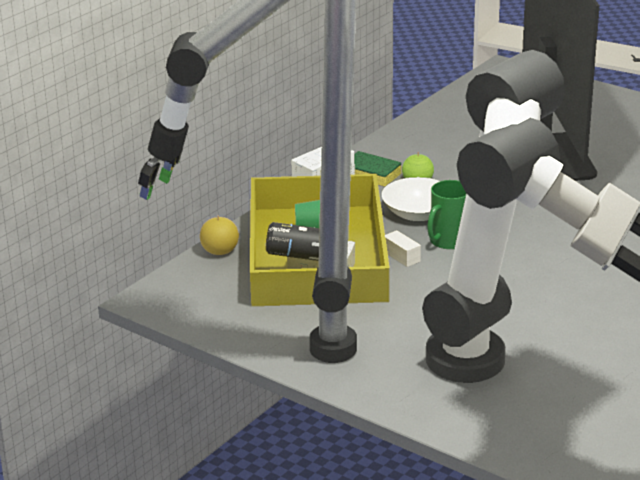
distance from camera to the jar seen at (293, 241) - 2.90 m
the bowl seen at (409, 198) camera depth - 3.25 m
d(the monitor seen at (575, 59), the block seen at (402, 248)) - 0.53 m
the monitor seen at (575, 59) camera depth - 3.12 m
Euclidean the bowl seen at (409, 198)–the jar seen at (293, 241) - 0.43 m
